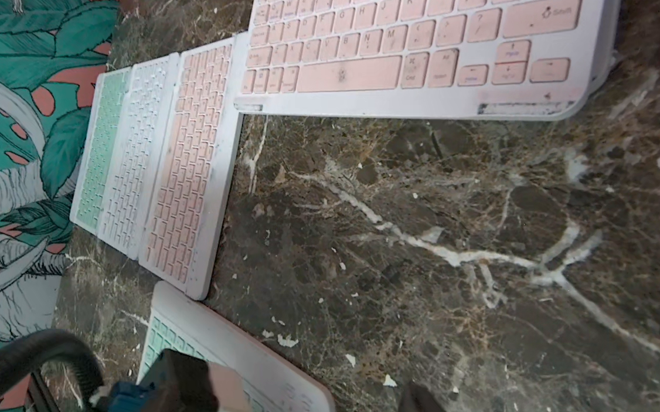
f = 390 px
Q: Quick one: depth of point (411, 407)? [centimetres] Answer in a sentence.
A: The distance from the camera to point (411, 407) is 9.3 cm.
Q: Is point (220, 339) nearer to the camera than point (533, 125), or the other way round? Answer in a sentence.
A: Point (533, 125) and point (220, 339) differ in depth, and the closer of them is point (533, 125).
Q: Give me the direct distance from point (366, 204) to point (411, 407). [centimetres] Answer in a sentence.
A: The distance of point (366, 204) from point (411, 407) is about 17.7 cm.
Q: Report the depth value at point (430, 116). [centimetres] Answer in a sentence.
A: From the lens, point (430, 116) is about 21.1 cm away.
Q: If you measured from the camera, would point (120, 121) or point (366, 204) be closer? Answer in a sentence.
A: Of point (120, 121) and point (366, 204), the shallower in depth is point (366, 204).
